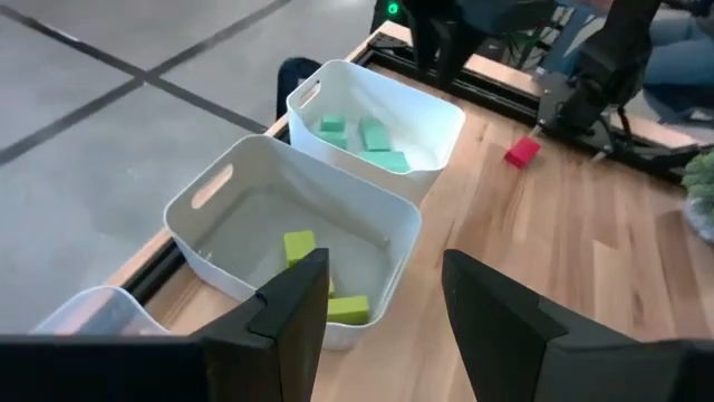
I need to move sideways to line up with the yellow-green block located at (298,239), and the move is 71 millimeters to the left.
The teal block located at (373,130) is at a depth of 510 millimeters.
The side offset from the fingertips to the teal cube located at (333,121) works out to 47 millimeters to the left.
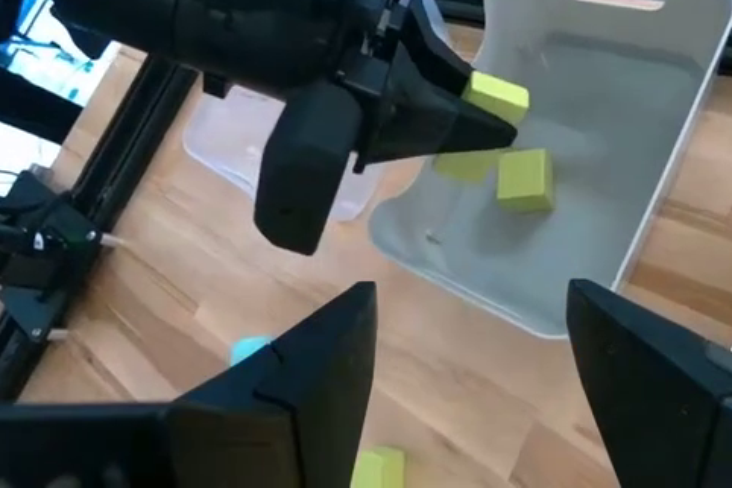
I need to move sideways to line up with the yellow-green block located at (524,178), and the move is 47 millimeters to the right.
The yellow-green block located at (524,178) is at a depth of 307 millimeters.
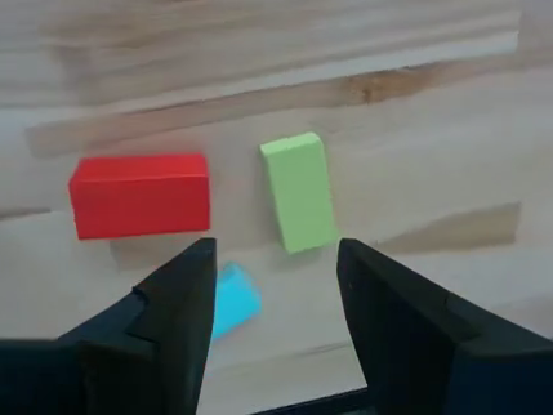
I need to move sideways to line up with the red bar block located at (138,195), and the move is 58 millimeters to the left.
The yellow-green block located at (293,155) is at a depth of 211 millimeters.
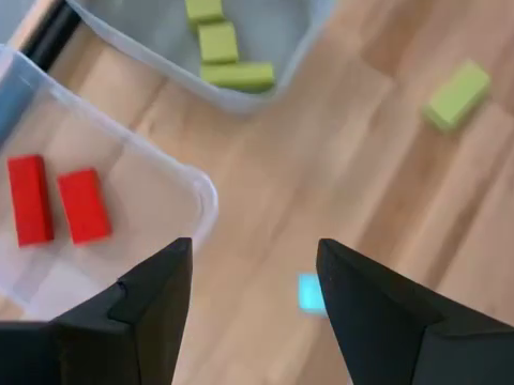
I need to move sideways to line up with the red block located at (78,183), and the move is 137 millimeters to the left.
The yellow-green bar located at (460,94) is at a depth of 314 millimeters.
